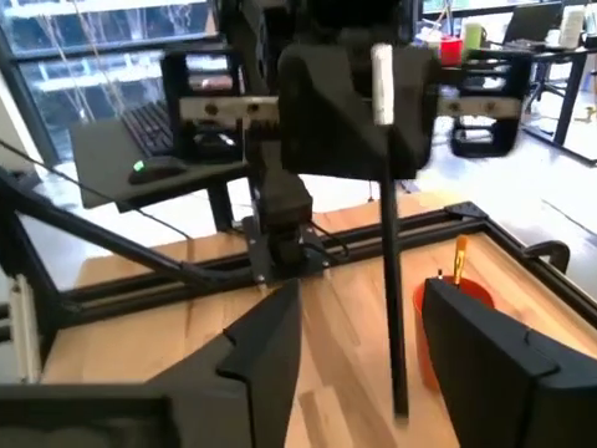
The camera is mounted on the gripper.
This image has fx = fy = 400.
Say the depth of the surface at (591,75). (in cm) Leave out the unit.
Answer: 344.5
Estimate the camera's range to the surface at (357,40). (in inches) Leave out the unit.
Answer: 8.0
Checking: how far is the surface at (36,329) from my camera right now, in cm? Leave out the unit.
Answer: 58.8
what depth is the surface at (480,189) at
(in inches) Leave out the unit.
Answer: 102.1
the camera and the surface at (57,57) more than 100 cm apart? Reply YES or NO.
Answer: YES.
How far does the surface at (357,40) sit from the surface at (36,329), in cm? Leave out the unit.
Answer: 60.0
